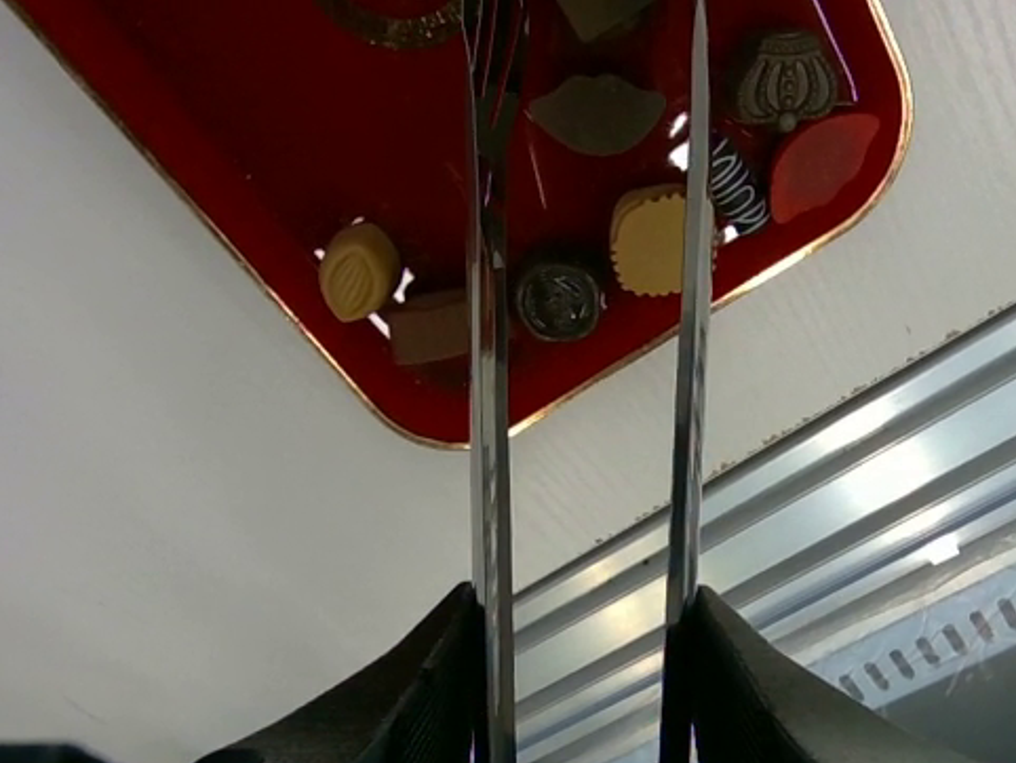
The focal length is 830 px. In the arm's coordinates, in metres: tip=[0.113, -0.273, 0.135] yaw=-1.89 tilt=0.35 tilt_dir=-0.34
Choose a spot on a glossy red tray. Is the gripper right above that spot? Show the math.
Glossy red tray: pixel (291, 129)
Going straight down, the gripper lands at: (581, 385)
Offset right in the image ≈ -0.076 m
Offset up in the image ≈ 0.068 m
Image right, in the arm's axes = (cos(yaw), sin(yaw)) = (cos(-1.89), sin(-1.89)) = (-0.314, -0.949)
Image up, in the arm's axes = (-sin(yaw), cos(yaw)) = (0.949, -0.314)
Move = offset right × image right + offset up × image up = -0.076 × (-0.314, -0.949) + 0.068 × (0.949, -0.314) = (0.088, 0.051) m
Target = tip + move = (0.113, -0.273) + (0.088, 0.051) = (0.201, -0.222) m
Length of the move = √(0.088² + 0.051²) = 0.102 m
Lined up (within 0.02 m)? 0.102 ≥ 0.02, so no
